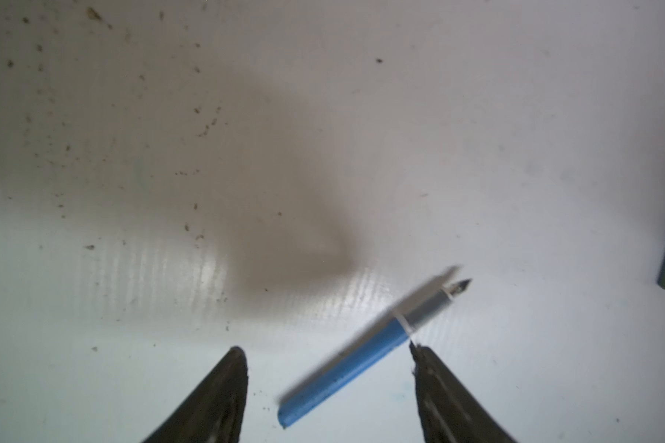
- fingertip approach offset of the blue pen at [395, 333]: 3 centimeters.
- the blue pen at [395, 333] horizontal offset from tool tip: 4 centimeters to the right.
